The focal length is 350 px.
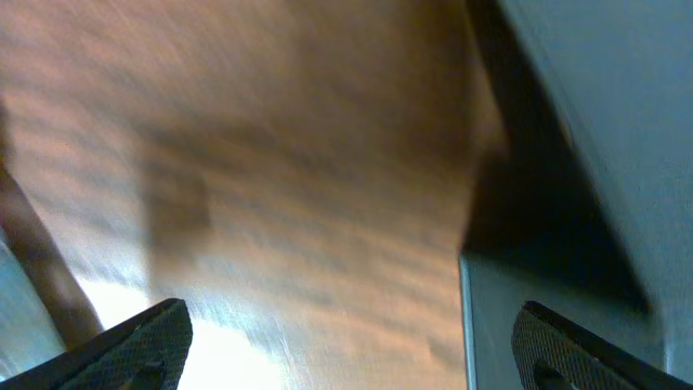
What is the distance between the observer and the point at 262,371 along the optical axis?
5.31 inches

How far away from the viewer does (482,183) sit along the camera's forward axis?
0.520ft

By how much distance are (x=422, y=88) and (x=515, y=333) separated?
0.097 meters

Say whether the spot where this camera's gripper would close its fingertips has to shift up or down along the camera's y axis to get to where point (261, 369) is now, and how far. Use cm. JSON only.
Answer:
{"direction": "down", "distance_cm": 3.4}

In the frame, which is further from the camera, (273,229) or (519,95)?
(519,95)

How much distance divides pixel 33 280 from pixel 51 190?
29 mm

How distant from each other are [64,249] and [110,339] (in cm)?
6.0

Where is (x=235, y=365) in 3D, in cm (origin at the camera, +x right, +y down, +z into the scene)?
(-4.3, 6.4, 13.2)

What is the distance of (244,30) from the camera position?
4.82 inches

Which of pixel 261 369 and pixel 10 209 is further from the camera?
pixel 261 369

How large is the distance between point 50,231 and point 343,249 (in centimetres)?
9.8

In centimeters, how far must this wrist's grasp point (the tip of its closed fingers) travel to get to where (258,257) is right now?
4.9

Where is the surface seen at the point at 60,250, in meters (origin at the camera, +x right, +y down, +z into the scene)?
(-0.092, 0.018, 0.111)

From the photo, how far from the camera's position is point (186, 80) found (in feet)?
0.388

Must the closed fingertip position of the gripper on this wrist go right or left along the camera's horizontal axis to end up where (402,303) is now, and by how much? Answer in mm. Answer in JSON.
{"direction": "right", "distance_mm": 24}

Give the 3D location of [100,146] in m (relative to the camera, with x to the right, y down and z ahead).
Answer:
(-0.080, -0.016, 0.112)

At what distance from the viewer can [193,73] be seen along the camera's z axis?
11.9 cm

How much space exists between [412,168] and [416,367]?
8.9 cm

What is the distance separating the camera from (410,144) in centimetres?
14.6

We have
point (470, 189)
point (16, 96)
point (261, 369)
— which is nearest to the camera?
point (16, 96)

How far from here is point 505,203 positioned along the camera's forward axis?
16.3 cm

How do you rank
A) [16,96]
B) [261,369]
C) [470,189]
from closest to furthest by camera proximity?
[16,96], [261,369], [470,189]

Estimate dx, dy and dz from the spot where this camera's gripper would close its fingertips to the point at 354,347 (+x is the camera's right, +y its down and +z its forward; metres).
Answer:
(0.003, 0.030, 0.051)

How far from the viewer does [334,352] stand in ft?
0.471

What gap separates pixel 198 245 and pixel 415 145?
9.2cm

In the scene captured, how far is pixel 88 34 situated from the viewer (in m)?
0.108

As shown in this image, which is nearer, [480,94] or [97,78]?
[97,78]
